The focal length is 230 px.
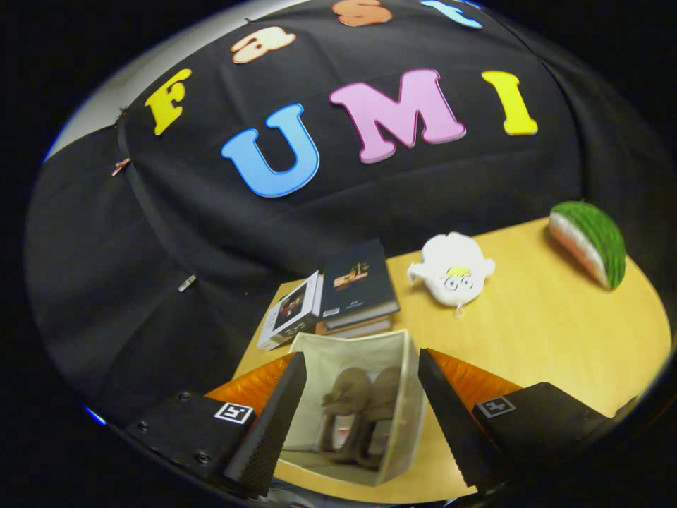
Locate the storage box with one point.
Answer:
(357, 403)

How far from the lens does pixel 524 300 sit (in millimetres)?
373

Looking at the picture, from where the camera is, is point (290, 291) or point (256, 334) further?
point (290, 291)

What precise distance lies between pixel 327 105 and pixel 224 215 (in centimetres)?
58.3

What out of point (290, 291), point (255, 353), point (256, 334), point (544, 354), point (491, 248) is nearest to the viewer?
point (544, 354)

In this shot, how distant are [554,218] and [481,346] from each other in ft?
1.361

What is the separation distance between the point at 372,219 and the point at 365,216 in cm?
2.5

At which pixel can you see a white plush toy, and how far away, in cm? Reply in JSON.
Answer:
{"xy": [454, 271], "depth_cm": 43.4}

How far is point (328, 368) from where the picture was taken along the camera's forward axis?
354 mm

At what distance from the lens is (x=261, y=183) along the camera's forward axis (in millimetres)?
746

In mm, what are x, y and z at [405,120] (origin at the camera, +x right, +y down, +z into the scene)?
(188, -465, 564)

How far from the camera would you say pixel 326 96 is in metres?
0.548

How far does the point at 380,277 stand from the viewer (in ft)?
1.610

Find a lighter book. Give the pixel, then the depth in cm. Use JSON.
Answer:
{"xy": [288, 310], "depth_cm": 59.5}

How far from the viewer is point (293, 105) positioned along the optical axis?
0.574 m

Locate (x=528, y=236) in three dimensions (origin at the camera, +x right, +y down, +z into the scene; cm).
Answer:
(55.3, -6.7, 51.0)

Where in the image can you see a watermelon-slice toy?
(590, 244)

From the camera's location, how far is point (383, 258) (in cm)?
54.8

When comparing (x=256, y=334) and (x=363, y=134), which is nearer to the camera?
(x=363, y=134)

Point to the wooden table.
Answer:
(561, 331)

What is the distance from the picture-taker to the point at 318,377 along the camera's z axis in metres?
0.335

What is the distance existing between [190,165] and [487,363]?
3.774 feet
